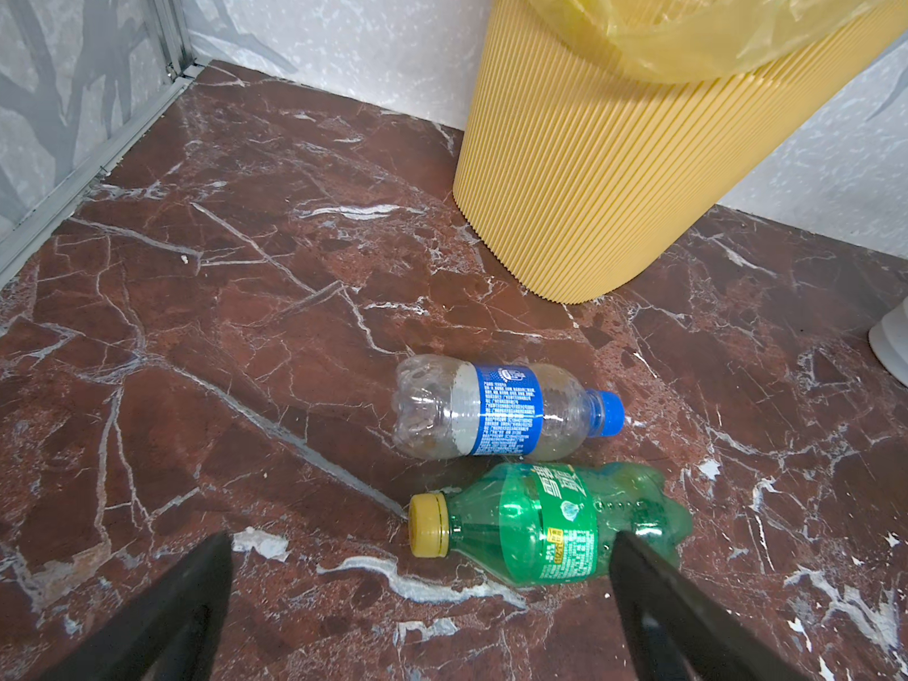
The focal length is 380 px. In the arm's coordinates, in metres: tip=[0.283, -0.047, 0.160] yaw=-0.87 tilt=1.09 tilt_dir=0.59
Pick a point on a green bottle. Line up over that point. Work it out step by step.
Green bottle: pixel (537, 521)
Going straight down, the gripper lands at: (359, 597)
Gap right in the picture ≈ 0.084 m
Gap up in the picture ≈ 0.028 m
Picture right, in the arm's axes = (cos(yaw), sin(yaw)) = (cos(-0.87), sin(-0.87)) = (0.645, -0.764)
Picture up, in the arm's axes = (-sin(yaw), cos(yaw)) = (0.764, 0.645)
Move = gap right × picture right + gap up × picture up = 0.084 × (0.645, -0.764) + 0.028 × (0.764, 0.645) = (0.076, -0.046) m
Target = tip + move = (0.283, -0.047) + (0.076, -0.046) = (0.359, -0.093) m
Distance to move = √(0.076² + (-0.046)²) = 0.089 m
Lined up already (within 0.02 m)? 0.089 ≥ 0.02, so no
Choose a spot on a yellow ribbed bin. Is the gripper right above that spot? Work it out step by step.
Yellow ribbed bin: pixel (597, 159)
Going straight down, the gripper lands at: (359, 597)
Gap right in the picture ≈ 0.128 m
Gap up in the picture ≈ 0.224 m
Picture right, in the arm's axes = (cos(yaw), sin(yaw)) = (cos(-0.87), sin(-0.87)) = (0.645, -0.764)
Picture up, in the arm's axes = (-sin(yaw), cos(yaw)) = (0.764, 0.645)
Move = gap right × picture right + gap up × picture up = 0.128 × (0.645, -0.764) + 0.224 × (0.764, 0.645) = (0.254, 0.047) m
Target = tip + move = (0.283, -0.047) + (0.254, 0.047) = (0.537, 0.000) m
Distance to move = √(0.254² + 0.047²) = 0.258 m
Lined up (within 0.02 m)? 0.258 ≥ 0.02, so no
